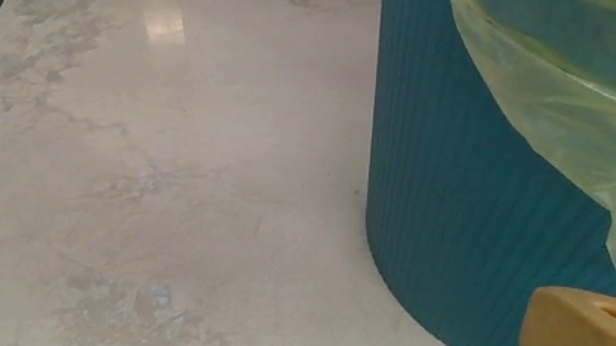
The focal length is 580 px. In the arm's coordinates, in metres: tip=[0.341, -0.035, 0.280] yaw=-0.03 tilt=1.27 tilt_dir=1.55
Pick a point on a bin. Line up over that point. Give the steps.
Bin: at (542, 76)
Where the gripper would land: below the picture
Error right in the picture ≈ 0.091 m
Error up in the picture ≈ 0.084 m
Picture right, in the arm's axes = (cos(yaw), sin(yaw)) = (cos(-0.03), sin(-0.03)) = (1.000, -0.030)
Picture up, in the arm's axes = (-sin(yaw), cos(yaw)) = (0.030, 1.000)
Move = error right * picture right + error up * picture up = 0.091 * (1.000, -0.030) + 0.084 * (0.030, 1.000) = (0.094, 0.081) m
Goal = tip + move = (0.341, -0.035) + (0.094, 0.081) = (0.435, 0.046) m
Length of the move = sqrt(0.094^2 + 0.081^2) = 0.124 m
Lined up to begin with (within 0.02 m)? 0.124 >= 0.02, so no
